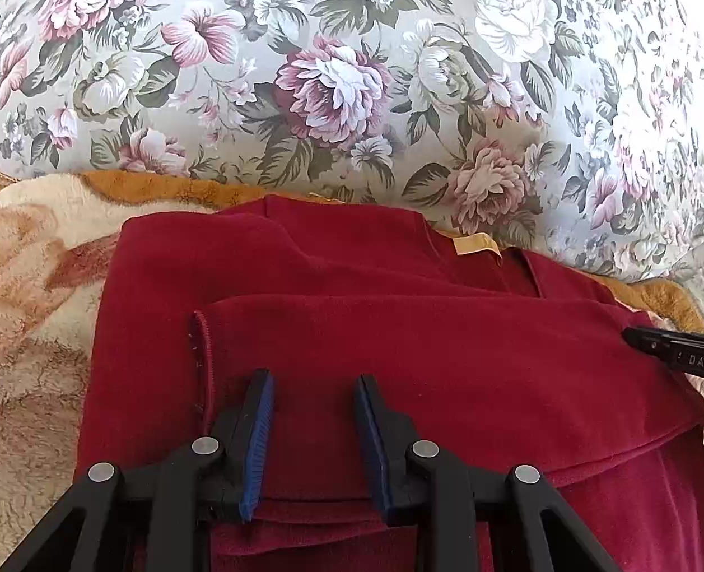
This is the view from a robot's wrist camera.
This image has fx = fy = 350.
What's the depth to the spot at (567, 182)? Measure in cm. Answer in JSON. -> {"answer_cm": 28.4}
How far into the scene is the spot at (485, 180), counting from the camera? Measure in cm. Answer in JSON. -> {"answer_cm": 27.2}
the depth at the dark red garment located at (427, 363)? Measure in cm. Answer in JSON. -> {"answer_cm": 13.4}
